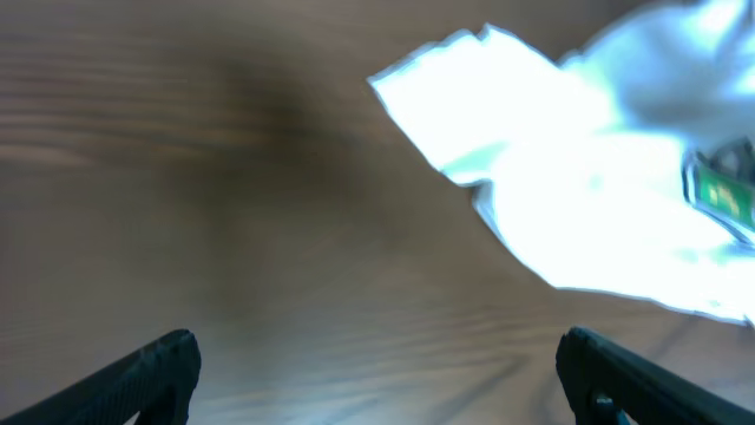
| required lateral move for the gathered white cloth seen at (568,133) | right |
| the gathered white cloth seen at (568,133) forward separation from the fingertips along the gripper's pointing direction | 0.282 meters |
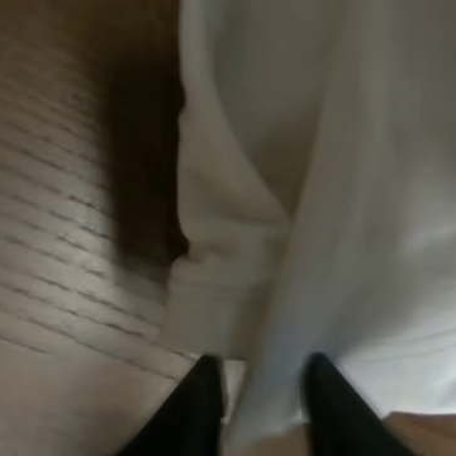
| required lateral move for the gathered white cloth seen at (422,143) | right |
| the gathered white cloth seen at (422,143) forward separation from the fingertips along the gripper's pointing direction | 0.044 meters |
